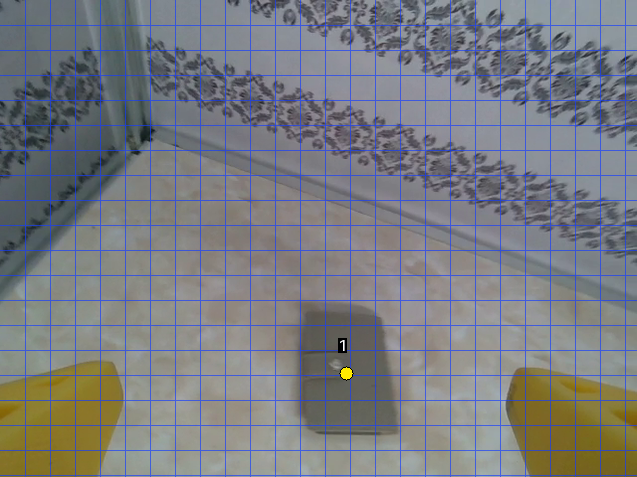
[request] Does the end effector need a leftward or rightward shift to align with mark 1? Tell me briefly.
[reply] To line up with mark 1, the gripper must shift right.
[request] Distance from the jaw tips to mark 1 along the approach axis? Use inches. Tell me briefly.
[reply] Along the gripper's pointing direction, mark 1 lies ahead of the fingertips by 7.2 inches.
